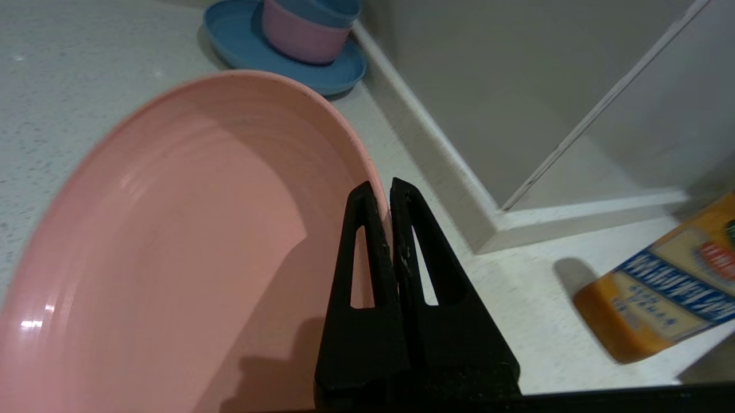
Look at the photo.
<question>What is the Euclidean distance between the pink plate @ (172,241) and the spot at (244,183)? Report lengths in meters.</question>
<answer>0.046 meters</answer>
